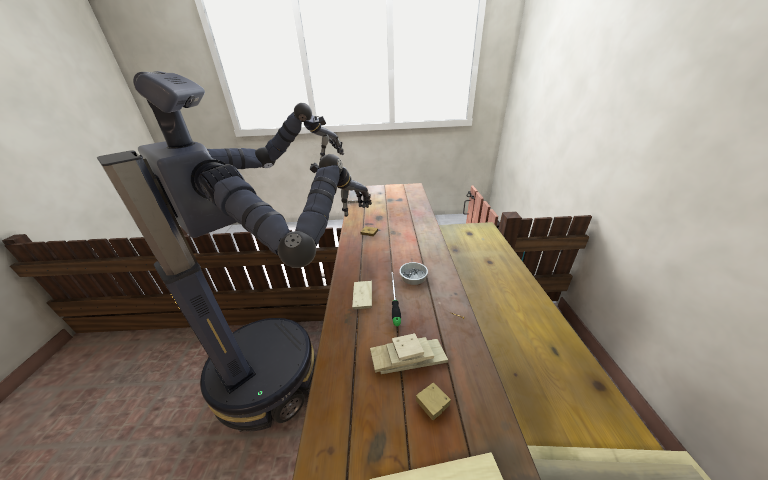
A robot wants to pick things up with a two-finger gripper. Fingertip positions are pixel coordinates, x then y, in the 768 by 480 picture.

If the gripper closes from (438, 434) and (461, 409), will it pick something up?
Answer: No

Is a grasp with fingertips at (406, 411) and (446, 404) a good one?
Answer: No

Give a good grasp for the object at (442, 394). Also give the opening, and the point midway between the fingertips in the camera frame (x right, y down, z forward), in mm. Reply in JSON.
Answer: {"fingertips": [[416, 412], [440, 385]], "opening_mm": 83, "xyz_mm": [98, 346, 606]}

